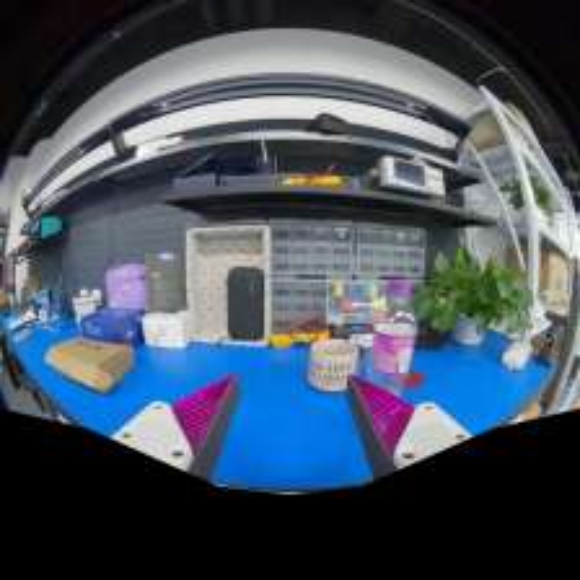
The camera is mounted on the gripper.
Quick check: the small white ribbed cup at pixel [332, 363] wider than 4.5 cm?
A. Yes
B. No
A.
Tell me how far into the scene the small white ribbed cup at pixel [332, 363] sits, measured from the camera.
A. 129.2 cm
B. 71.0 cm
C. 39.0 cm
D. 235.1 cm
C.
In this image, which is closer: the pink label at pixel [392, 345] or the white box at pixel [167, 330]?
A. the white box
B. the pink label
B.
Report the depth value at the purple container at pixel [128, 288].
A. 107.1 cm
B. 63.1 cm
B.
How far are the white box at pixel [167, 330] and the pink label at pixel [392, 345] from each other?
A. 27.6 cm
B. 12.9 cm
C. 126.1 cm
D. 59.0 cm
D.
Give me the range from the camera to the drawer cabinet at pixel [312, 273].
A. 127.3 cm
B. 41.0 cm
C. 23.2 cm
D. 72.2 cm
D.
